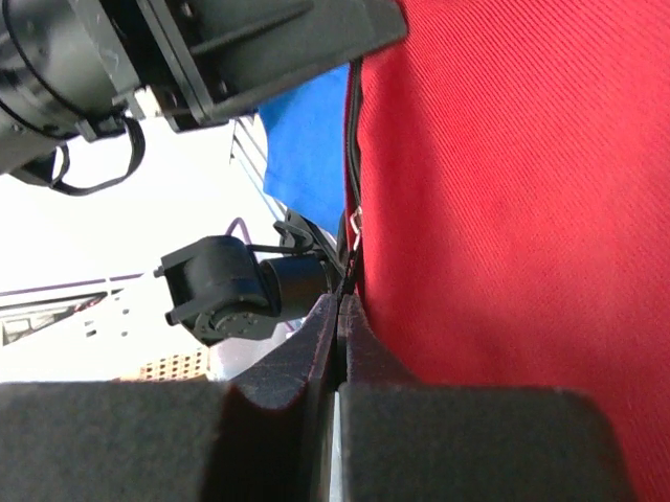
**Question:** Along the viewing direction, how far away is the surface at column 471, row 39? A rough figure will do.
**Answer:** 0.15 m

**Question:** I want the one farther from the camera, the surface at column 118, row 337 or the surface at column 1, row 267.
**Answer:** the surface at column 1, row 267

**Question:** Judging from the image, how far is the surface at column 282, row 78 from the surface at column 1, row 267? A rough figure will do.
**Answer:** 0.64 m

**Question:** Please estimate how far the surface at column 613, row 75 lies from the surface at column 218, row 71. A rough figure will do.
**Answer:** 0.13 m

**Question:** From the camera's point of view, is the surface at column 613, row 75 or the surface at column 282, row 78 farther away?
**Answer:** the surface at column 282, row 78

